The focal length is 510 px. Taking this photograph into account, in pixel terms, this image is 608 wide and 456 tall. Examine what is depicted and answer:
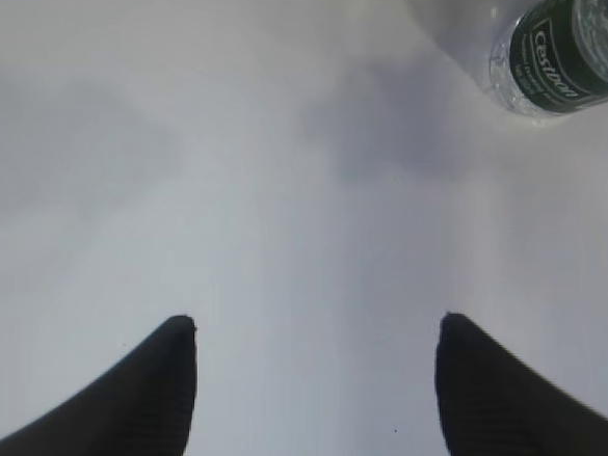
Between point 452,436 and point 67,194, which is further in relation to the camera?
point 67,194

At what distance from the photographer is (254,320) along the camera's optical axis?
27.3 centimetres

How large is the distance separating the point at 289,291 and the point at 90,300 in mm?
102

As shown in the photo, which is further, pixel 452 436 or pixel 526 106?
pixel 526 106

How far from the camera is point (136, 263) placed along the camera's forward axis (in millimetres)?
266

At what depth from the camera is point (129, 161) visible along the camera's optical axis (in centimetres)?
26.3

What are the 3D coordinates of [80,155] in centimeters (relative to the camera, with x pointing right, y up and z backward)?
(-11.3, 3.7, -26.1)

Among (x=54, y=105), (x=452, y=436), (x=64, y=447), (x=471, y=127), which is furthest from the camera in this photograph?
(x=471, y=127)

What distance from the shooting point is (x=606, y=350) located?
0.295 metres

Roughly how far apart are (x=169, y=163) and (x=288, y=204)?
65 millimetres

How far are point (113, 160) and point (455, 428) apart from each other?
215 mm

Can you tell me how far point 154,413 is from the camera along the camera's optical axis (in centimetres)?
9.2

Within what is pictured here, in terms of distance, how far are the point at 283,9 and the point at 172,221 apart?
0.126 m

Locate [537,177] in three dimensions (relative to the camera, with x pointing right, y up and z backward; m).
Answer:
(0.131, 0.029, -0.286)

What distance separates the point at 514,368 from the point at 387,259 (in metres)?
0.187

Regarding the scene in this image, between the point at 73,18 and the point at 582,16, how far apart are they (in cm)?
23.3

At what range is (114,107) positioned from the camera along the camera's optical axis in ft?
0.857

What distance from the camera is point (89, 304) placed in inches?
10.42

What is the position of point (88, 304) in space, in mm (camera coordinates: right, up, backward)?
(-110, -39, -265)

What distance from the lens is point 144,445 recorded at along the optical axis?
8.8 cm

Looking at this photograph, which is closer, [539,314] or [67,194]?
[67,194]

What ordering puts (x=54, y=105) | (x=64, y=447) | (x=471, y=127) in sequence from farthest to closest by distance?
1. (x=471, y=127)
2. (x=54, y=105)
3. (x=64, y=447)

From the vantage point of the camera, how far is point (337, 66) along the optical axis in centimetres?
27.2
